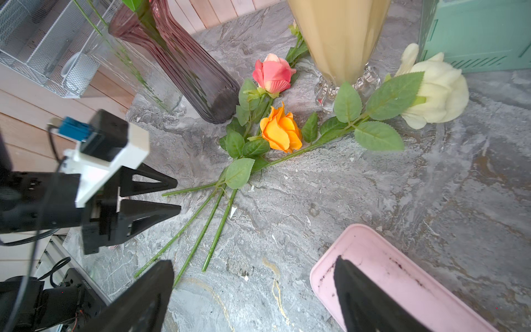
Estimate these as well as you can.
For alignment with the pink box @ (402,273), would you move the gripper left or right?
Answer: The answer is right.
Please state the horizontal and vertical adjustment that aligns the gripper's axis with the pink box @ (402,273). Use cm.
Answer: Aligning the claw with the pink box @ (402,273) in gripper coordinates takes 13.8 centimetres right and 7.6 centimetres down.
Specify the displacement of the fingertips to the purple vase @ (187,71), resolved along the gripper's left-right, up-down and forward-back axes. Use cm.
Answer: 11.6 centimetres left, 7.7 centimetres up and 27.7 centimetres forward to get there.
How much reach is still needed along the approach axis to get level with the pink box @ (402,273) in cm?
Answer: I'd say 5.1 centimetres.
